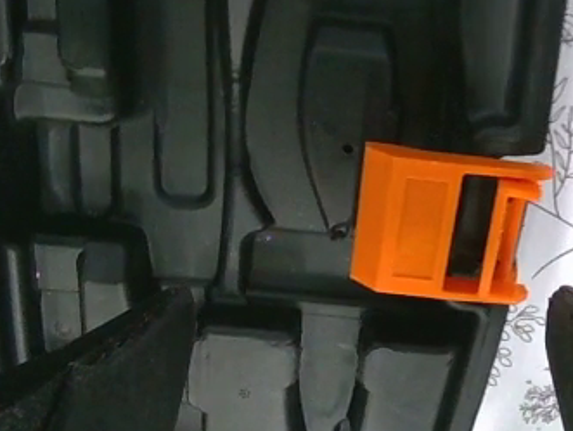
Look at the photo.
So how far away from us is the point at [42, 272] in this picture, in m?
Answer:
Around 0.196 m.
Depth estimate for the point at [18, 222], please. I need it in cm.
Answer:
The depth is 19.5 cm.
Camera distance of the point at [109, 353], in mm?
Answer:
Roughly 107 mm.
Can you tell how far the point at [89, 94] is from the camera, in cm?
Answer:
Estimated at 17.7 cm.
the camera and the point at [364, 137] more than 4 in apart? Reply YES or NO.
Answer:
YES
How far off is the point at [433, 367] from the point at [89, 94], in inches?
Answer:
They're about 4.8 in apart.
